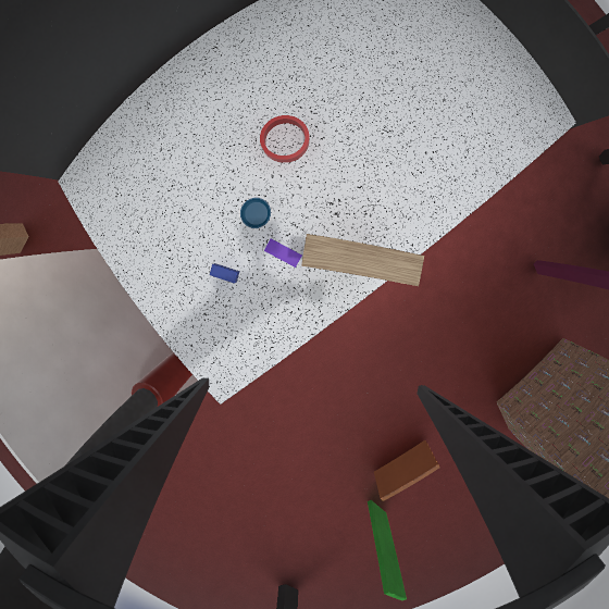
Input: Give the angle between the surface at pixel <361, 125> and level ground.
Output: 0 deg
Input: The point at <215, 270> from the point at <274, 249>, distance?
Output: 11.7 cm
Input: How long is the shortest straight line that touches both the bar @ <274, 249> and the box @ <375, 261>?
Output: 0.6 cm
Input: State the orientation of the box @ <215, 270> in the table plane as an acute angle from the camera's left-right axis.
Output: 18 deg
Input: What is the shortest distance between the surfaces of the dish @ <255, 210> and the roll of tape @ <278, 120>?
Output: 7.8 cm
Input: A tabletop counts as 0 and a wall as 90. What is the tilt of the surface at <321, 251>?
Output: 0 deg
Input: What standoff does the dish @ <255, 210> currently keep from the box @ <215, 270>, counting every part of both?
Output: 8.5 cm
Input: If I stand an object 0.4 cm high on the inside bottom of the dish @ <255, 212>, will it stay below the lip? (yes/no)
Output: yes
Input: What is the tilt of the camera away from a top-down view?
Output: 12 deg
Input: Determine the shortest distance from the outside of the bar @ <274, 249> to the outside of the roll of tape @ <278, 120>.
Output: 14.7 cm
